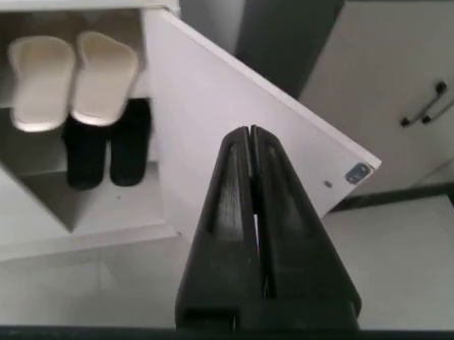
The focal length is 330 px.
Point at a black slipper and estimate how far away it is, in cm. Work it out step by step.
Location: (133, 148)
Edge pixels: (111, 142), (148, 142)
Apparent span = 148 − 111 = 37 px
Physical span ≈ 8.4 cm
Distance = focal length × physical span ÷ apparent span = 330 × 8.4 ÷ 37 = 74.9 cm
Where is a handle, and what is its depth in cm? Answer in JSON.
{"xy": [407, 121], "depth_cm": 66.0}
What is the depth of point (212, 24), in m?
0.75
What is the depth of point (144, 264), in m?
1.08
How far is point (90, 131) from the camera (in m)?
0.74
